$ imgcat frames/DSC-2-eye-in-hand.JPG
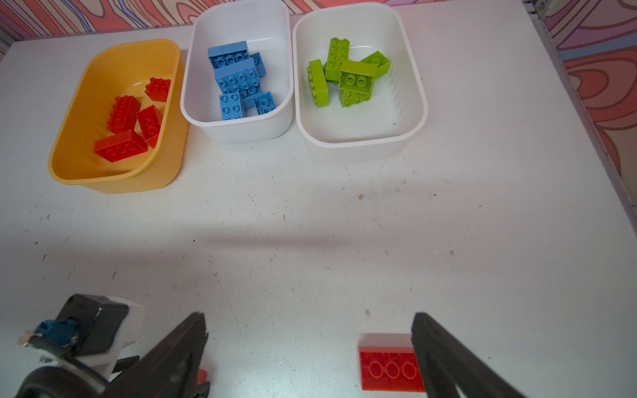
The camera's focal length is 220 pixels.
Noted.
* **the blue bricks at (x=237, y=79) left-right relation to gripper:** Left
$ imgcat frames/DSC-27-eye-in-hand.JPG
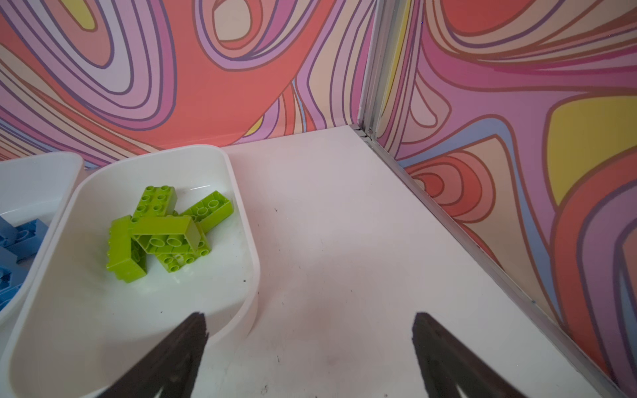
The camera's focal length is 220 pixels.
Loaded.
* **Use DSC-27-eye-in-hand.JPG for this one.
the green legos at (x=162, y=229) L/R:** Left
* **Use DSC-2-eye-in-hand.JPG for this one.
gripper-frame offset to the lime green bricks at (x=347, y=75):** 0.063 metres right, then 0.090 metres up, then 0.290 metres forward
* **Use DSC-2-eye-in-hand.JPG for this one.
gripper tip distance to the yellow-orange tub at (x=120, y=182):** 0.325 metres
